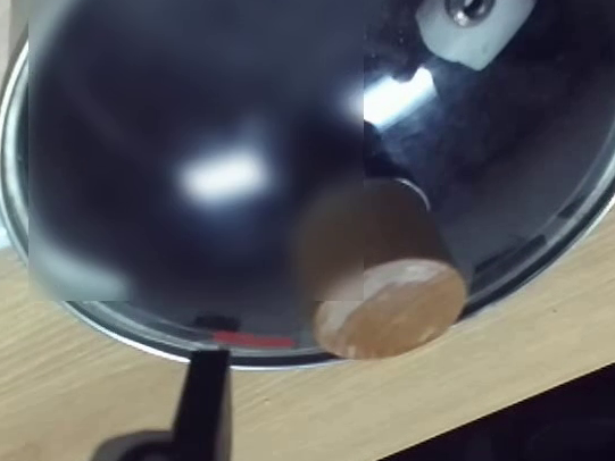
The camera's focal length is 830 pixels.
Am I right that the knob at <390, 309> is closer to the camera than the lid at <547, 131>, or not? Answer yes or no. Yes
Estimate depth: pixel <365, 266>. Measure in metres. About 0.175 metres
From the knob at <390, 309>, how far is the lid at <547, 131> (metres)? About 0.068 metres
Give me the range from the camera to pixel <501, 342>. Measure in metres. About 0.451 metres
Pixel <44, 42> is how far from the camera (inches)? About 6.7 inches
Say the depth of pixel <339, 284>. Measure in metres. About 0.176 metres
